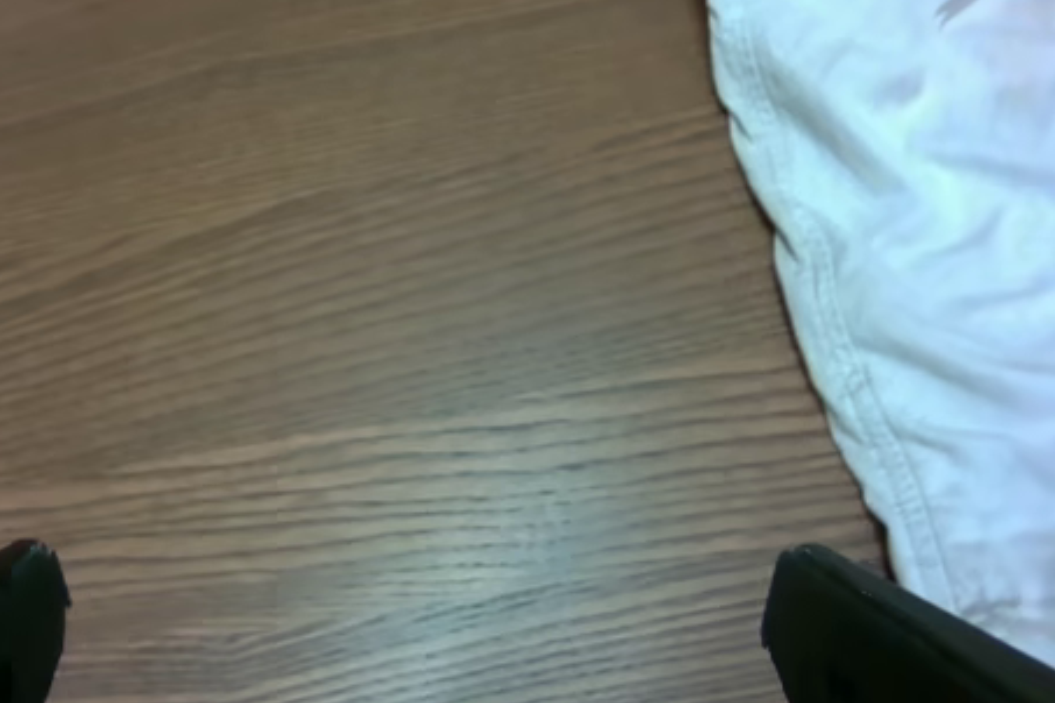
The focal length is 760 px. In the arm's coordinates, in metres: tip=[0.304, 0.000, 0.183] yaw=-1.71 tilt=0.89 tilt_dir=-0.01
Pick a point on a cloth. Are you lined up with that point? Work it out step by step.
Cloth: pixel (942, 29)
Going straight down, the gripper lands at: (499, 641)
Gap right in the picture ≈ 0.207 m
Gap up in the picture ≈ 0.250 m
Picture right, in the arm's axes = (cos(yaw), sin(yaw)) = (cos(-1.71), sin(-1.71)) = (-0.139, -0.990)
Picture up, in the arm's axes = (-sin(yaw), cos(yaw)) = (0.990, -0.139)
Move = gap right × picture right + gap up × picture up = 0.207 × (-0.139, -0.990) + 0.250 × (0.990, -0.139) = (0.219, -0.240) m
Goal = tip + move = (0.304, 0.000) + (0.219, -0.240) = (0.523, -0.240) m
Length of the move = √(0.219² + (-0.240)²) = 0.325 m
Lined up (within 0.02 m)? 0.325 ≥ 0.02, so no
